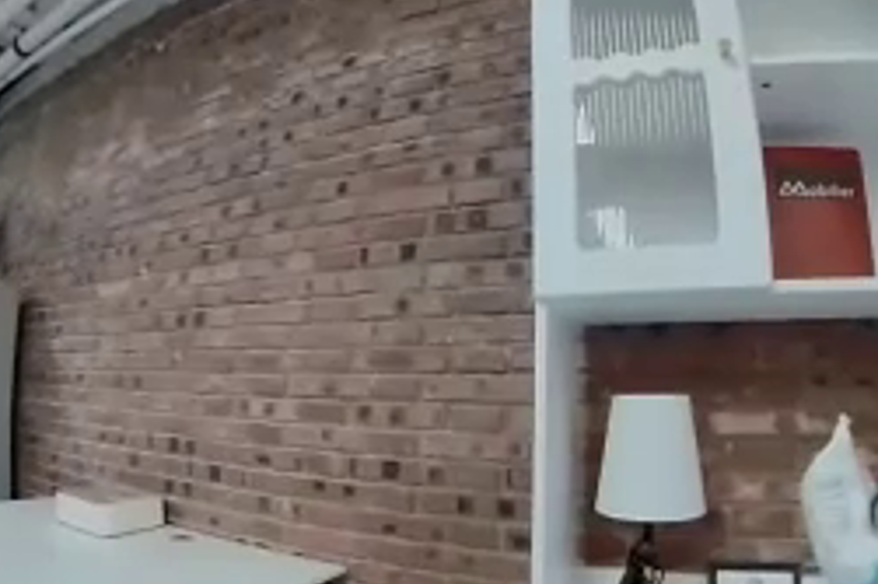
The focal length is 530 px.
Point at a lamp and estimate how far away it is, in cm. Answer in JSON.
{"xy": [648, 466], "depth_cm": 70.6}
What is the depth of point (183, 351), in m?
1.359
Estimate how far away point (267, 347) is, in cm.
125.2
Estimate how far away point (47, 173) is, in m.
1.799
